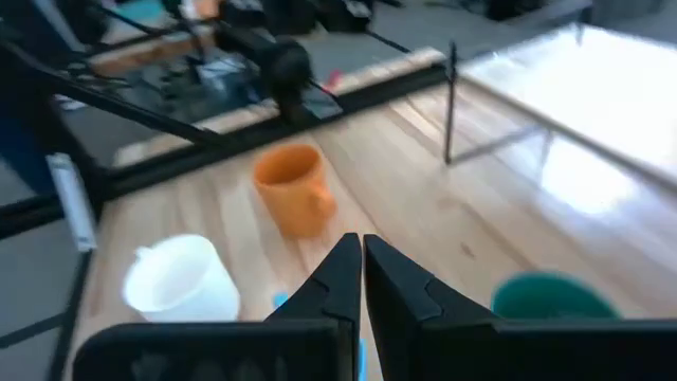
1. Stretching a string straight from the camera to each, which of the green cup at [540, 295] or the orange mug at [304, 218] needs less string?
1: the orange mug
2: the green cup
2: the green cup
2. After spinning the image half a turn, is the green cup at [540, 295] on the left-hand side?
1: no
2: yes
2: yes
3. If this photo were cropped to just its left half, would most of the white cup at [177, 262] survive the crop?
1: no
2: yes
2: yes
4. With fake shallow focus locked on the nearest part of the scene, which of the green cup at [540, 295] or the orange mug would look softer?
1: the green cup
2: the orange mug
2: the orange mug
